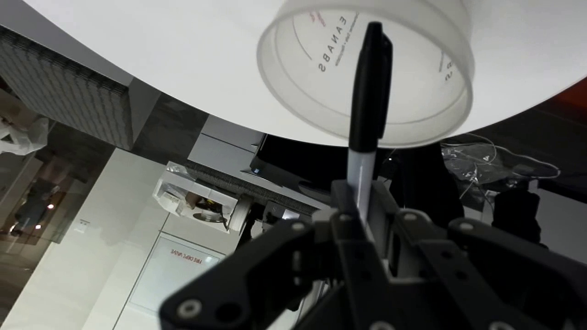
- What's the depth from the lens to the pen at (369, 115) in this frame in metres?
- About 0.153 metres.
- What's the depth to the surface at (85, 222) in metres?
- About 4.161 metres.
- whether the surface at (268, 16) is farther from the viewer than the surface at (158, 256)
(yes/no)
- No.
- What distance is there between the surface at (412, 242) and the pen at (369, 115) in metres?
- About 0.065 metres.
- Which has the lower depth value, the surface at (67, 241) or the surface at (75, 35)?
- The surface at (75, 35).
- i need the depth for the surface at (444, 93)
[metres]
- About 0.170 metres.
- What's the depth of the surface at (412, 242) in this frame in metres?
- About 0.109 metres.
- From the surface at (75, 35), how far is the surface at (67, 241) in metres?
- About 4.526 metres.
